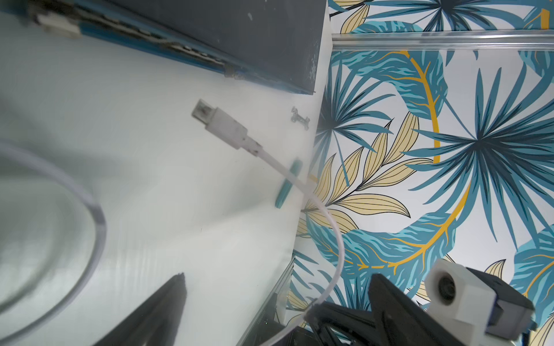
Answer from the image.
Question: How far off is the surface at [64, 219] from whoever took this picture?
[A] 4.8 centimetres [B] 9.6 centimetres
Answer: B

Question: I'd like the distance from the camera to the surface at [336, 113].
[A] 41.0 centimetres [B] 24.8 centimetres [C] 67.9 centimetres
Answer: C

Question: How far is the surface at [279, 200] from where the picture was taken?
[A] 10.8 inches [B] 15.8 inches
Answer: B

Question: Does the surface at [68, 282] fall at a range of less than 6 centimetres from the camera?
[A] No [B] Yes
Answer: A

